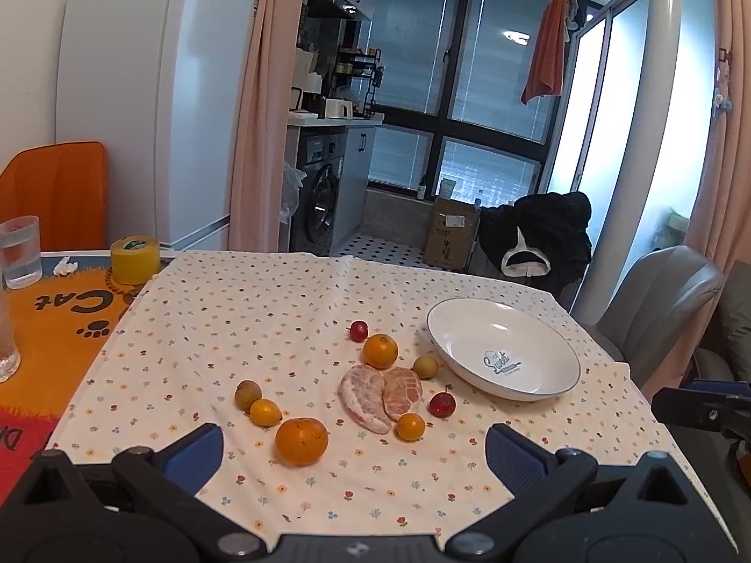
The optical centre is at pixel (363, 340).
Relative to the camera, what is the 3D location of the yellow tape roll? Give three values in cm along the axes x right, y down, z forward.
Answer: (-32.3, -10.8, 51.2)
